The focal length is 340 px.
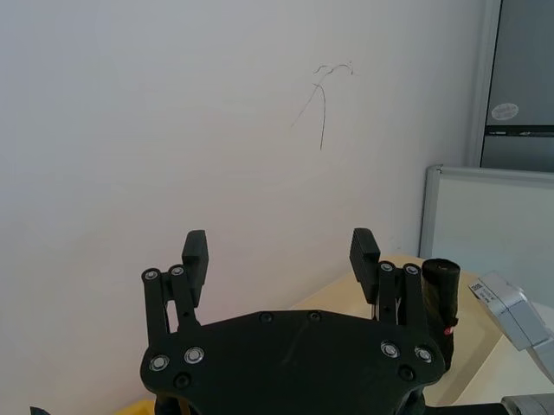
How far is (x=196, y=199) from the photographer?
43.5 cm

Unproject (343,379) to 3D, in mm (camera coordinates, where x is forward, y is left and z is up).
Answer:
(107, -20, -56)

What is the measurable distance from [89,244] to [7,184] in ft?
0.302

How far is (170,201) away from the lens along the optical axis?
409mm

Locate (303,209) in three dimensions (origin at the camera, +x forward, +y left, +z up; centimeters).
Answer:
(59.3, -4.3, -1.3)

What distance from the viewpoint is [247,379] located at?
0.355 feet

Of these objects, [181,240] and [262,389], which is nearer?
[262,389]

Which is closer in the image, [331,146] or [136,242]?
[136,242]

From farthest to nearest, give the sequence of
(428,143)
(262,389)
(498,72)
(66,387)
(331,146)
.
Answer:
(498,72)
(428,143)
(331,146)
(66,387)
(262,389)

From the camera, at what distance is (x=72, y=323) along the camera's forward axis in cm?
35.6

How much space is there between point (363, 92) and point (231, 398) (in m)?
0.634

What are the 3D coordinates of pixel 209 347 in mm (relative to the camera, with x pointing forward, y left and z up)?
(119, 24, -51)

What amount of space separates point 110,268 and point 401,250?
741 mm

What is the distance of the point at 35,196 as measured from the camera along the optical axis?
311 millimetres

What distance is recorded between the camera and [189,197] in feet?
1.402

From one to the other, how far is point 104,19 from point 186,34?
88mm

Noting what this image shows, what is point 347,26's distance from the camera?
577 mm

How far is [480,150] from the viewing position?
43.84 inches

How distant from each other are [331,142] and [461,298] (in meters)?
0.378

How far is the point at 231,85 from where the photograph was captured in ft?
1.437

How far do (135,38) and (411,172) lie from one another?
2.334 ft

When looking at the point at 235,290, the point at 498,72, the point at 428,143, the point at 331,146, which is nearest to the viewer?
the point at 235,290
